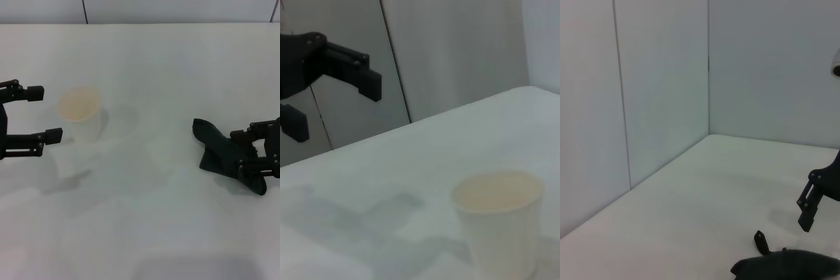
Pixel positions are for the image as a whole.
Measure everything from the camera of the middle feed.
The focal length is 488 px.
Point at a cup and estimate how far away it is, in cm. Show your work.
Location: (499, 226)
Edges: (465, 233), (539, 225)
Apparent size = √((539 - 465)² + (233 - 225)²) = 74 px
Real size ≈ 5.7 cm
Depth = focal length · real size / apparent size = 488 · 5.7 / 74 = 37.6 cm
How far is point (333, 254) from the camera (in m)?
0.503
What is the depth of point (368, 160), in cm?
69.2
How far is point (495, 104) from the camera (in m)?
0.785
